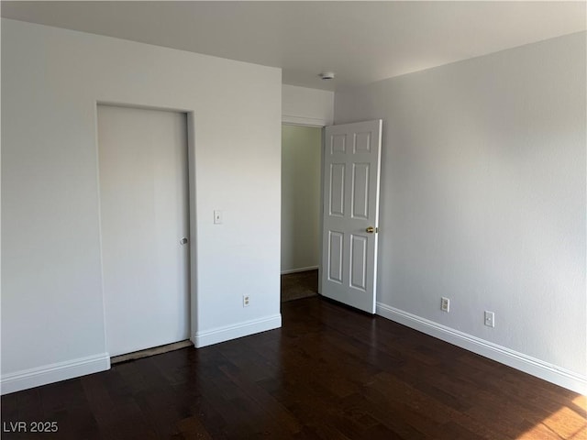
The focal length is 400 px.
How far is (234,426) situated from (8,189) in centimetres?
203

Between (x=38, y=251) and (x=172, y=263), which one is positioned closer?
(x=38, y=251)

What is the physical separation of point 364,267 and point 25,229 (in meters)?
2.97

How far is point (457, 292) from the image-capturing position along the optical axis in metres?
3.45

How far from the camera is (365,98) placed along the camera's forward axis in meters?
4.17

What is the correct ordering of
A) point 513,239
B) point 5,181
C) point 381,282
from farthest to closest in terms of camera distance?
point 381,282, point 513,239, point 5,181

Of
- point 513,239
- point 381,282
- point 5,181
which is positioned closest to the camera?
point 5,181

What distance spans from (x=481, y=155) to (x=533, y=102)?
511 millimetres

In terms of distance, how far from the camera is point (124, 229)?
3.15 m

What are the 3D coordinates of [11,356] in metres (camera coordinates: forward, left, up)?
(2.63, 1.85, -0.89)

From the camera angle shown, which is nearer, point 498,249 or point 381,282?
point 498,249

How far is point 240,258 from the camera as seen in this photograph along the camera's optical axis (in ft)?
11.8

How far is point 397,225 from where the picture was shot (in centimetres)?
395

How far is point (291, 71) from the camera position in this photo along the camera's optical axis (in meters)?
3.68

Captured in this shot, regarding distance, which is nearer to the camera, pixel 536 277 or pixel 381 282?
pixel 536 277

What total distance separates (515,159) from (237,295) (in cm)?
252

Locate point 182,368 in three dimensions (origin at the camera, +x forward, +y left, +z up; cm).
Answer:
(305, 85, -112)

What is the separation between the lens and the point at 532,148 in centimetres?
289

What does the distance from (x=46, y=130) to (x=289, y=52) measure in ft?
5.91

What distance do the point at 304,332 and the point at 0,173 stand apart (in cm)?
266

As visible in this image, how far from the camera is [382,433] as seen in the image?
2.29m

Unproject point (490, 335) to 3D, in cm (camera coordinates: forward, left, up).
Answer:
(324, -159, -93)

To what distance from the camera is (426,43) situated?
9.38 ft
